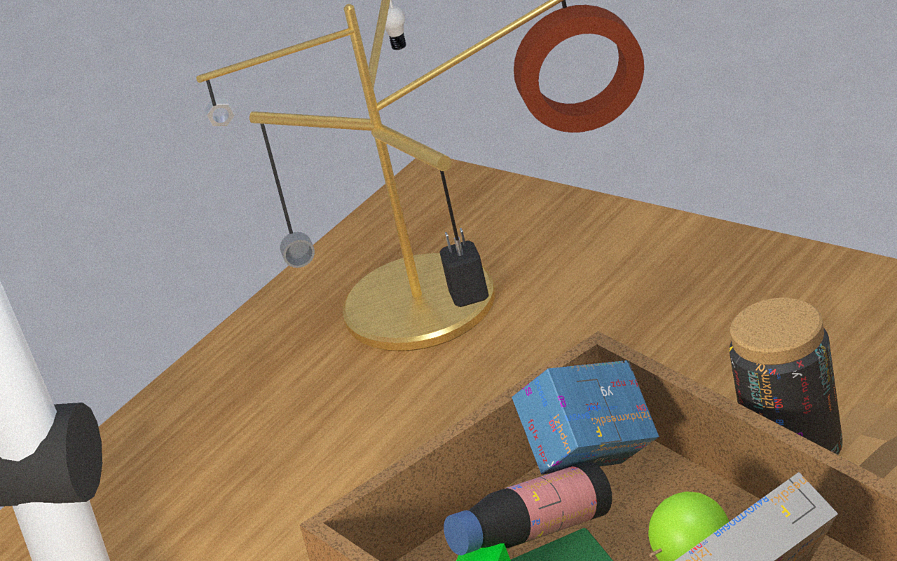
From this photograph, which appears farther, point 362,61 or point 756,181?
point 756,181

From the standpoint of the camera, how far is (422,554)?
6.472 feet

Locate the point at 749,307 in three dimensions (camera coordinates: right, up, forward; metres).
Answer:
(0.227, -0.020, 1.952)

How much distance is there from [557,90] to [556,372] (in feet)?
6.177

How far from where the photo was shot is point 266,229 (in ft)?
11.806

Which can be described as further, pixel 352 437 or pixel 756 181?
pixel 756 181

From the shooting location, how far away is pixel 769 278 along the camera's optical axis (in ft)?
7.206

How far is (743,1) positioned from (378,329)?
1799mm

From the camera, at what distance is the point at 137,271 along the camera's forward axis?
3571mm

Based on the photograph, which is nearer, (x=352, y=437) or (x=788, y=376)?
(x=788, y=376)

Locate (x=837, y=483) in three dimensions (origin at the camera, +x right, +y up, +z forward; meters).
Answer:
(0.279, -0.146, 1.856)

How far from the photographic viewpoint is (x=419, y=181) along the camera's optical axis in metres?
2.441

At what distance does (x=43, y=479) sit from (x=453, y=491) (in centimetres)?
32.6

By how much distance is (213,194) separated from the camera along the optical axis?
3.707 metres

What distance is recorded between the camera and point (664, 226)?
2295 millimetres

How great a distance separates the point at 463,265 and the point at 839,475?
1.342ft

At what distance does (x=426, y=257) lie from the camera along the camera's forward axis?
90.59 inches
